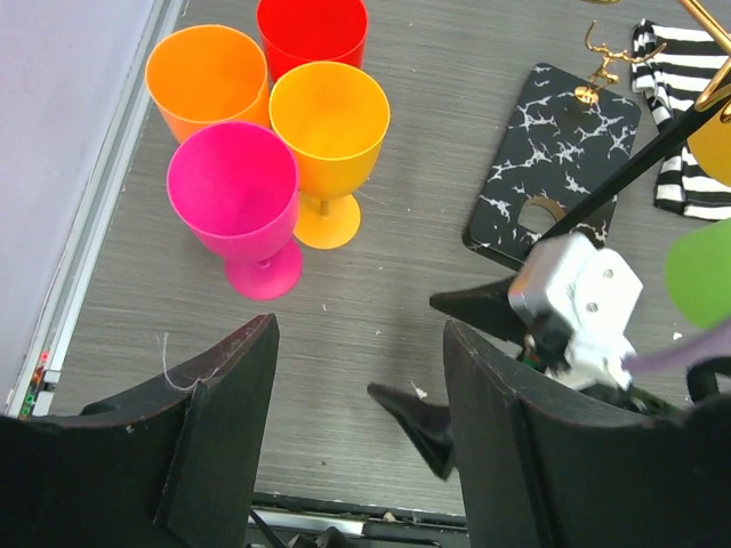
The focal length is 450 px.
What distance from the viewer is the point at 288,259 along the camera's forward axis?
44.1cm

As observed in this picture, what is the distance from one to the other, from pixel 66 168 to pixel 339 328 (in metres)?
0.327

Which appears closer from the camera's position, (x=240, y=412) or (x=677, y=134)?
(x=240, y=412)

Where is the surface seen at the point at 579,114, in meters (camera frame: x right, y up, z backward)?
(0.248, 0.187, -0.515)

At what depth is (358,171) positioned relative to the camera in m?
0.322

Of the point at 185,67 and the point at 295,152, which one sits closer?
the point at 295,152

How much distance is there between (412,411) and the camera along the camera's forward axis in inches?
10.63

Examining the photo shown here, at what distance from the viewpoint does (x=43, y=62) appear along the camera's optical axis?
1.310ft

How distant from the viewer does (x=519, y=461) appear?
77mm

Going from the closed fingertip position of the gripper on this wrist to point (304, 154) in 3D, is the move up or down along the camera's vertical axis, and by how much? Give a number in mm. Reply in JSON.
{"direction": "up", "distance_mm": 96}

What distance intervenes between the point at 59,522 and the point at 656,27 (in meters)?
0.745

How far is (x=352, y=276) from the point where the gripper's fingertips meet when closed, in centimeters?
29.6

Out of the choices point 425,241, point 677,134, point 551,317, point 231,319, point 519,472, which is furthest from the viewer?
point 425,241

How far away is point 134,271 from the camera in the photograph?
425 mm

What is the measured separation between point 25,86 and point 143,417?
0.450m

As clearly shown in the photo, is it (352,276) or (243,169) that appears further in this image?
(352,276)

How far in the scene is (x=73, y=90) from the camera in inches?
17.58

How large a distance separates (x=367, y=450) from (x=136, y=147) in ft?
1.259

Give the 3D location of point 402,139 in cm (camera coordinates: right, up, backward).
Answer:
(4.1, 15.2, -50.1)

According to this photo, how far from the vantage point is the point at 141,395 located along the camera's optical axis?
0.265ft

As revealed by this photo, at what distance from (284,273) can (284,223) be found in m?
0.149

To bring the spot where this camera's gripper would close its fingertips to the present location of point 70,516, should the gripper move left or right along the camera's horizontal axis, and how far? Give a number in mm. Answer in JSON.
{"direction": "left", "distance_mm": 31}

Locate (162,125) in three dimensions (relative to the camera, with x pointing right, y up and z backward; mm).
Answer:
(-218, 162, -477)

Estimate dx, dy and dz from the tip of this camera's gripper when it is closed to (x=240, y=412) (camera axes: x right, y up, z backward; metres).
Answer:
(-0.027, -0.015, 0.045)

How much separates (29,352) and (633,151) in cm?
68.8

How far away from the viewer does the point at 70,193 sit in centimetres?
46.7

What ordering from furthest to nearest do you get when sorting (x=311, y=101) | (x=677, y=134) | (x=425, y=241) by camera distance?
(x=425, y=241) → (x=311, y=101) → (x=677, y=134)
